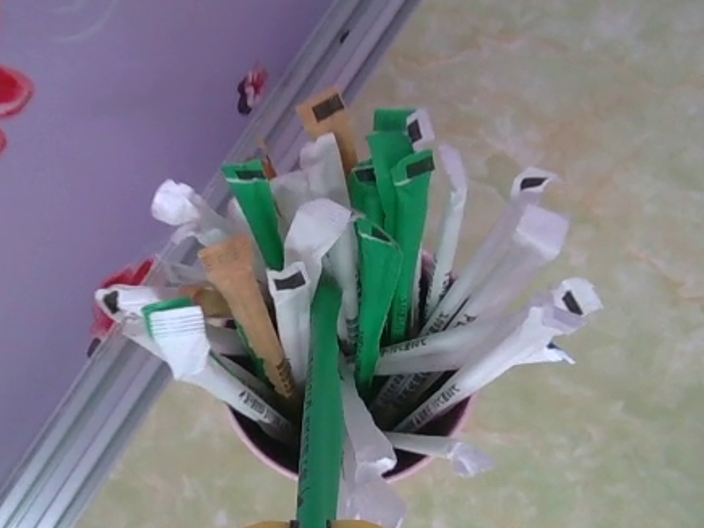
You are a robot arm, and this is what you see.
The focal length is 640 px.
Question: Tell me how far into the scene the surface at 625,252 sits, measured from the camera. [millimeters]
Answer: 427

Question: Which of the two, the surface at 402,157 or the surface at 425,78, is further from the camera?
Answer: surface at 425,78

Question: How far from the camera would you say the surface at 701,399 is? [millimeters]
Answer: 402

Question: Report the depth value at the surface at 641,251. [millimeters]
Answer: 427

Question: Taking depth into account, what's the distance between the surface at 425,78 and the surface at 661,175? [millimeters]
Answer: 171

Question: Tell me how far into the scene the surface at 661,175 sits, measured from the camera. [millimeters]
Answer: 442

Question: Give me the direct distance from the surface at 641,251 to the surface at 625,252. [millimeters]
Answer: 11

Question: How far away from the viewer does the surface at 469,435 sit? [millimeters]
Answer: 392

